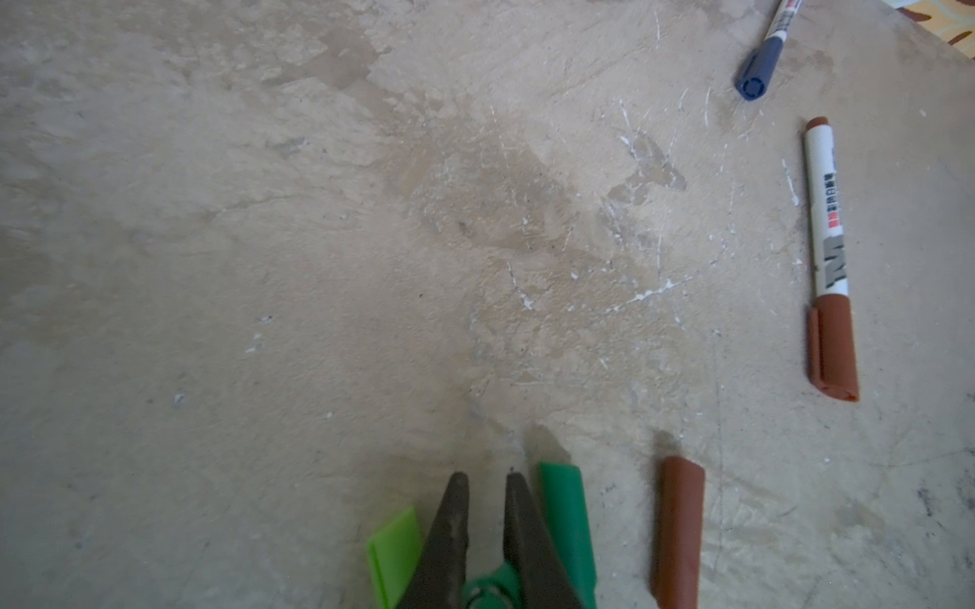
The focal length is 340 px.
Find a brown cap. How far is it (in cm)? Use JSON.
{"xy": [831, 318], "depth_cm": 14.6}
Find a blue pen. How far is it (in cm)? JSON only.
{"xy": [756, 74], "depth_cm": 17.9}
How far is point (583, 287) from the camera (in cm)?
13.3
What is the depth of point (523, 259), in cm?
13.1
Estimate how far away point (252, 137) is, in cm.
12.0
